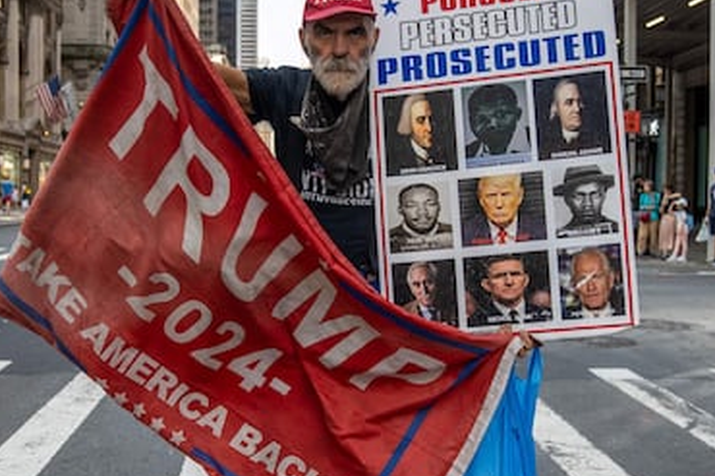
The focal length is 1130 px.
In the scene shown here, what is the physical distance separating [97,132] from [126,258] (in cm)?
39

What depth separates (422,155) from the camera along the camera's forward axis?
343 cm

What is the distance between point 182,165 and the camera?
10.9 feet

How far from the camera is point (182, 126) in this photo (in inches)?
132

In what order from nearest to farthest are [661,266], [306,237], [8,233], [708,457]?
[306,237], [708,457], [661,266], [8,233]

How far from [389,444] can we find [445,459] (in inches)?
6.5

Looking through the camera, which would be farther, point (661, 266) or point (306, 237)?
point (661, 266)

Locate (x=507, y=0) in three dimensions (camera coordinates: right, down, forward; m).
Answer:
(0.46, -0.72, 3.49)

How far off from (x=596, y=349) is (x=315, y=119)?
7.98 m

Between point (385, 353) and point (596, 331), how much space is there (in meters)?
0.67

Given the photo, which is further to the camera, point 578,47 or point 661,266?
point 661,266

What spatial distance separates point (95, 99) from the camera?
3401 mm

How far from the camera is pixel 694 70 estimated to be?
135ft

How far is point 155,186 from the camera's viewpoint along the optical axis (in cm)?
334

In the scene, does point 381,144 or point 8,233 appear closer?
point 381,144

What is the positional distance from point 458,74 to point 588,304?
801 millimetres

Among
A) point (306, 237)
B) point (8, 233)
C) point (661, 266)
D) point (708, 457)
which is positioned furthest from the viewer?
point (8, 233)

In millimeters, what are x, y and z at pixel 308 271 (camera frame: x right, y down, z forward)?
(-142, 98, 3242)

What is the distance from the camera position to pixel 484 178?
3.43 metres

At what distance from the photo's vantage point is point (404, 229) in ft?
11.2

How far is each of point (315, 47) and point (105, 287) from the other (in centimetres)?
95

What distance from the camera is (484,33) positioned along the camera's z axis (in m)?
3.47

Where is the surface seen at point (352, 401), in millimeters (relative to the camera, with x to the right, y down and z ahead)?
(-14, 469, 3213)
